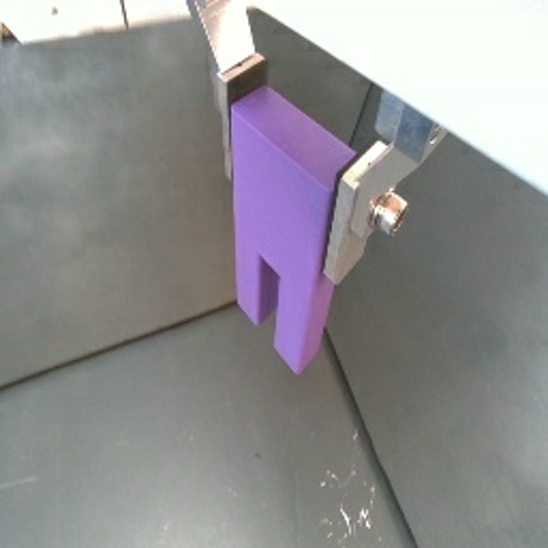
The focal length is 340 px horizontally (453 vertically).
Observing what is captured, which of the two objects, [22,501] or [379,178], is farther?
[22,501]

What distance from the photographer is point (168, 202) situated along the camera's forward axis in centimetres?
31.7

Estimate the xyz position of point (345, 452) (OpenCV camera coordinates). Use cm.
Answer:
(6.7, 11.3, 28.6)

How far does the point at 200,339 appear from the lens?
0.334m

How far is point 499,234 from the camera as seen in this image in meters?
0.250

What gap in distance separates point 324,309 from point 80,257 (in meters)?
0.238

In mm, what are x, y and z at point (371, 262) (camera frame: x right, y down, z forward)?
(97, -10, 314)

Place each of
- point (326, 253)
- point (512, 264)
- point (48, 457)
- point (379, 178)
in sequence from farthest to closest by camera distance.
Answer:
point (48, 457), point (512, 264), point (326, 253), point (379, 178)

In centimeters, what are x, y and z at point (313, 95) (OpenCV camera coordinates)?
(4.8, -14.1, 34.6)

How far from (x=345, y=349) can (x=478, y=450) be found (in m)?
0.117

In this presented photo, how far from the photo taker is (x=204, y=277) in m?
0.335

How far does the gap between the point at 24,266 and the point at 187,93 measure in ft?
0.606

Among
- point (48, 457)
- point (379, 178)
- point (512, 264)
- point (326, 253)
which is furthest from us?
point (48, 457)

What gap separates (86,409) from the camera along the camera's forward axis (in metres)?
0.295

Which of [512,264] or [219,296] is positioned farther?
[219,296]

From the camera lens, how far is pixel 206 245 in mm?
331

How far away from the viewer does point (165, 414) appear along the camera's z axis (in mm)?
297

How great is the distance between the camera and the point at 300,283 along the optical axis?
152 mm

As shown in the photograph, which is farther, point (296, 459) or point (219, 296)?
point (219, 296)

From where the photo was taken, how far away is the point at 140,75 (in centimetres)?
29.9

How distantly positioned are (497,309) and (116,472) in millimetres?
310

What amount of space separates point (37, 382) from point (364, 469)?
0.981ft

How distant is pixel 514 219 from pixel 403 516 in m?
0.191
